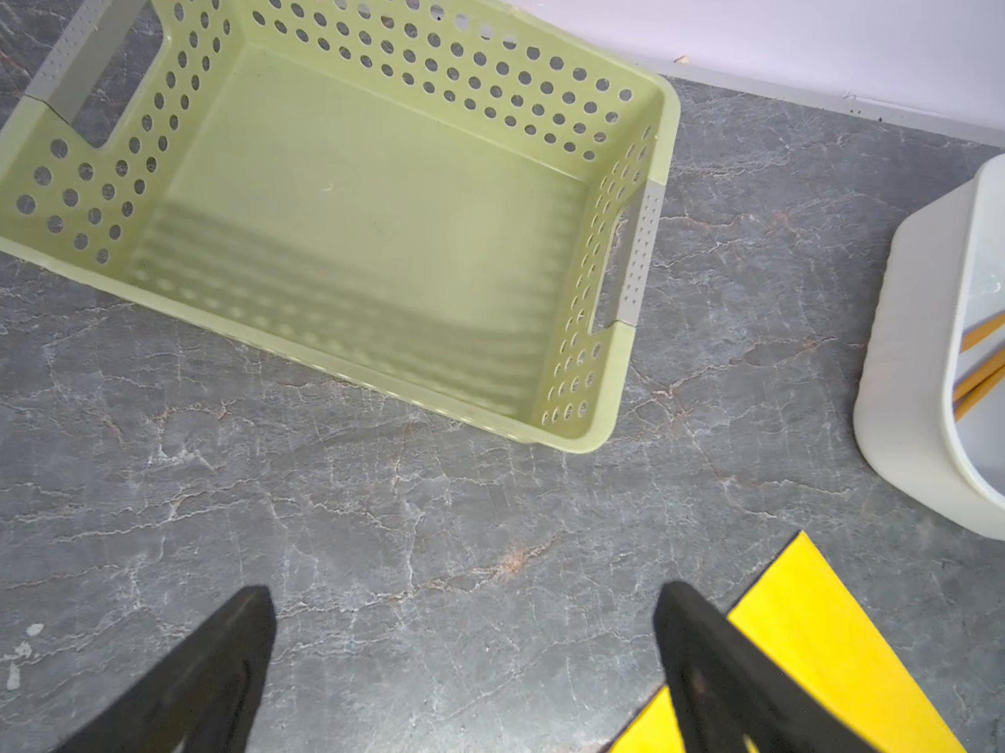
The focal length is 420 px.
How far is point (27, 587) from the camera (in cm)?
22.2
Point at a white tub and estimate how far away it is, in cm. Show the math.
Position in the image: (940, 288)
Endpoints: (952, 191), (952, 519)
Size in the image = 519 − 191 = 328 px
True size ≈ 22.1 cm
Distance = focal length × true size ÷ size in the image = 420 × 22.1 ÷ 328 = 28.3 cm
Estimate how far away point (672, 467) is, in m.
0.285
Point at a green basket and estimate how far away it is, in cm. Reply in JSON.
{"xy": [358, 186], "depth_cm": 29.0}
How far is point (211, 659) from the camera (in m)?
0.078
